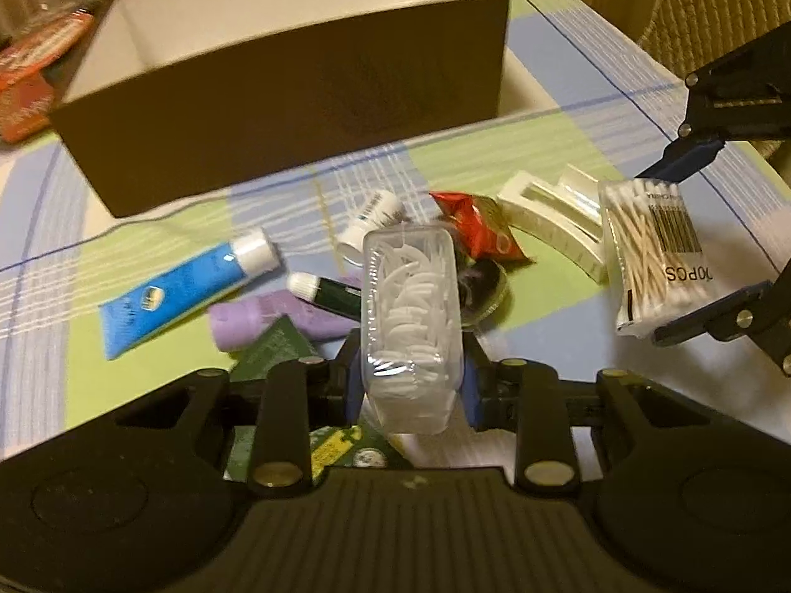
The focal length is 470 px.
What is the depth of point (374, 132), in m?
0.350
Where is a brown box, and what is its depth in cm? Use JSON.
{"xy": [259, 60], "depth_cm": 27.1}
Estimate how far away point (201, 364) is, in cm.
25.1
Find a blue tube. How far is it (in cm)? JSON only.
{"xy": [218, 270], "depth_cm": 26.8}
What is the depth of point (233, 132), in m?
0.306
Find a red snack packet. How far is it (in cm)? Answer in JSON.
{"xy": [480, 223], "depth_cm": 26.8}
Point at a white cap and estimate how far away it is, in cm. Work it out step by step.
Position in the image: (256, 254)
Endpoints: (245, 235), (264, 272)
Size in pixels = √((264 − 245)² + (272 − 235)²) = 42 px
Physical size ≈ 2.6 cm
Distance = focal length × physical size ÷ size in pixels = 470 × 2.6 ÷ 42 = 29.1 cm
